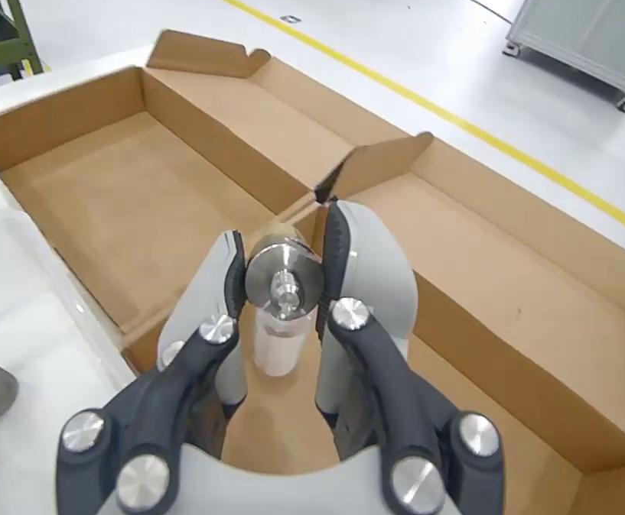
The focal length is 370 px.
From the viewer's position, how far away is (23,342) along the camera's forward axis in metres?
0.302

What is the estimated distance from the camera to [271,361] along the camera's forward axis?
288 mm

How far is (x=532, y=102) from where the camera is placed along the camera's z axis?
2.006 metres

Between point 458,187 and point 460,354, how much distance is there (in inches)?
9.24

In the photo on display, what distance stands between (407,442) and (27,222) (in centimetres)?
30.8

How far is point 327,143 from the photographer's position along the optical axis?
0.486 meters

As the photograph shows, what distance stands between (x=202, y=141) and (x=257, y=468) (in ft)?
1.169

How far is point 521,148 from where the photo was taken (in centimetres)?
169.5

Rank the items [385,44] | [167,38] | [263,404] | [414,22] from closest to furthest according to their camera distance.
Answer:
[263,404] → [167,38] → [385,44] → [414,22]

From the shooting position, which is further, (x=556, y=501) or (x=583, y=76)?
(x=583, y=76)

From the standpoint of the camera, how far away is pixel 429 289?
1.044 ft

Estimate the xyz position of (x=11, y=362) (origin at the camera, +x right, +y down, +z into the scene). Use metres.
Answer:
(-0.252, 0.089, 0.291)

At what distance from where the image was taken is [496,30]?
2.628 metres

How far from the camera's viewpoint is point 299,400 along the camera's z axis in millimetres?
310

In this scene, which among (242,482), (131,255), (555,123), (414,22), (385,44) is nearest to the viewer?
(242,482)

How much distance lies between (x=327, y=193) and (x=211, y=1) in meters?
2.600

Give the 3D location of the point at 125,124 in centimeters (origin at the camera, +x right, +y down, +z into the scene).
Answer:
(-25.9, -18.1, 47.3)

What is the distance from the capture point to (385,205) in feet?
1.270

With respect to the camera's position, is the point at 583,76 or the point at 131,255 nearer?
the point at 131,255

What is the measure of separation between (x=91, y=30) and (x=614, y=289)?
245.3cm

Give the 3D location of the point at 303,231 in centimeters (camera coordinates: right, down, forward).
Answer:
(-1.2, -2.5, 35.3)

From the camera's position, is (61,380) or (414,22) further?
(414,22)

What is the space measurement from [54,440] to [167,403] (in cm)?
27.8
